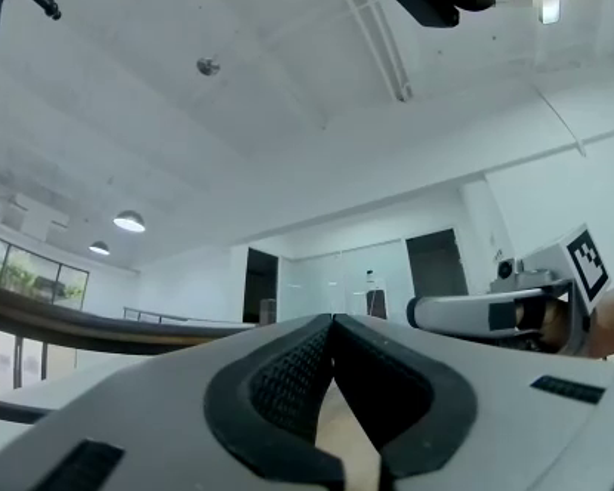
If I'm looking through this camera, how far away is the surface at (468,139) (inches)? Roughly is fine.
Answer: About 76 in
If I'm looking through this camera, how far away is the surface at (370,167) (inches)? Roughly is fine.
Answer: About 99 in
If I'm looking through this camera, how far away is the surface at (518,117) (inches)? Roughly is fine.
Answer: About 64 in
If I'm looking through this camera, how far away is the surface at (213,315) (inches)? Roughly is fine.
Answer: About 162 in
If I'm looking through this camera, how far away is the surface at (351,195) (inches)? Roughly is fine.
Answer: About 102 in
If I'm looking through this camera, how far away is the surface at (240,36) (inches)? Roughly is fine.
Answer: About 73 in
